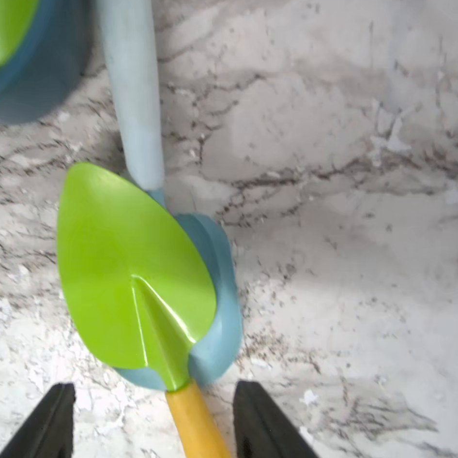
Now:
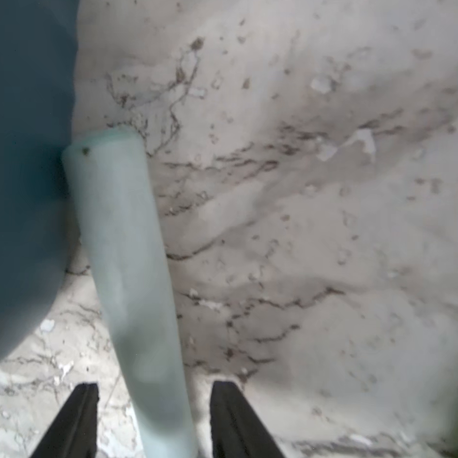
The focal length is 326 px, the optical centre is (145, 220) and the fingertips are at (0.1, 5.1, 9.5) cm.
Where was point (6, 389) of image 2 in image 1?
[27, 171]
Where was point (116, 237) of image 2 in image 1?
out of view
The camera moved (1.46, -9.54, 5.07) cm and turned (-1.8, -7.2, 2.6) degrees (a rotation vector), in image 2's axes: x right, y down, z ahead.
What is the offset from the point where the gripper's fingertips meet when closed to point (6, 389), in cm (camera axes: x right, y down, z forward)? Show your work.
In image 1: (27, 171)
Lens distortion: small
Without the rotation = (27, 171) rotated by (1.8, 7.2, -2.6) degrees = (69, 167)
Disparity in y = 167 − 389 = -222 px
Pixels from centre = 167 − 220 = -53 px
Depth = (focal length × move down − pixels from centre × move ahead) ÷ disparity = (326 × (-9.54) − (-53) × 5.07) ÷ (-222) = (-3110.04 − (-268.71)) ÷ (-222) = -2841.33 ÷ (-222) = 12.8 cm
Right of the camera ≈ -5.5 cm
Down from the camera ≈ 6.2 cm
Offset = (right, down, depth) − fingertips = (-5.5, 6.2, 12.8) − (0.1, 5.1, 9.5) = (-5.6, 1.1, 3.3) cm
Between the fingers? no
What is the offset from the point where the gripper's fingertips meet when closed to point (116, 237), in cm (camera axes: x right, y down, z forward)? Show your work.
In image 1: out of view, so can't triangulate
Depth ≈ 9.1 cm
Right of the camera = (x − centre x) × depth ÷ focal length = (116 − 145) × 9.1 ÷ 326 = -0.8 cm
Down from the camera = (y − centre y) × depth ÷ focal length = (237 − 220) × 9.1 ÷ 326 = 0.5 cm
Offset = (right, down, depth) − fingertips = (-0.8, 0.5, 9.1) − (0.1, 5.1, 9.5) = (-0.9, -4.6, -0.4) cm
Between the fingers? no
